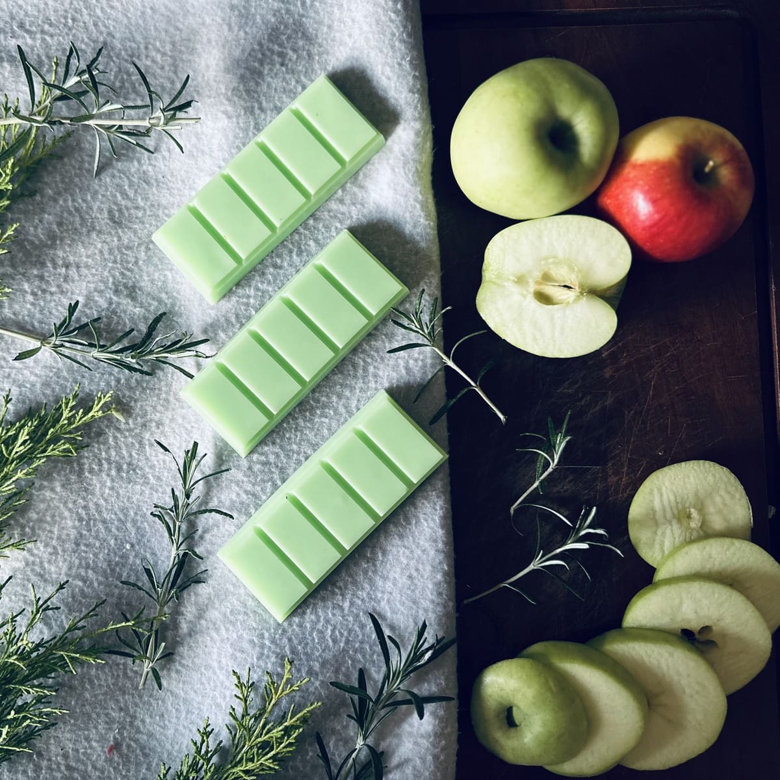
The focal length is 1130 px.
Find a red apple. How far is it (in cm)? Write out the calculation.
Position in the image: (678, 188)
Edge pixels: (604, 218), (748, 160)
Apparent size = sqrt((748 - 604)**2 + (218 - 160)**2) = 155 px
True size ~ 7.3 cm
Distance = focal length * true size / apparent size = 1130 * 7.3 / 155 = 53.2 cm
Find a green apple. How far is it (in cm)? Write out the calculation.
Position in the image: (534, 138)
Edge pixels: (461, 188), (608, 90)
Apparent size = sqrt((608 - 461)**2 + (188 - 90)**2) = 177 px
True size ~ 8.1 cm
Distance = focal length * true size / apparent size = 1130 * 8.1 / 177 = 51.7 cm
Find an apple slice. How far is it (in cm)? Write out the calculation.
Position in the image: (554, 285)
Edge pixels: (484, 319), (628, 247)
Apparent size = sqrt((628 - 484)**2 + (319 - 247)**2) = 161 px
True size ~ 7.7 cm
Distance = focal length * true size / apparent size = 1130 * 7.7 / 161 = 54.0 cm
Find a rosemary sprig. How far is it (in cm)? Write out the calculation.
Position in the image: (177, 563)
Edge pixels: (140, 687), (195, 441)
Apparent size = sqrt((195 - 140)**2 + (687 - 441)**2) = 252 px
True size ~ 11.6 cm
Distance = focal length * true size / apparent size = 1130 * 11.6 / 252 = 52.0 cm
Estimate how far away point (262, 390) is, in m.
0.528
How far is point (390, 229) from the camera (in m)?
0.546
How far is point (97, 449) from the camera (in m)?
0.531
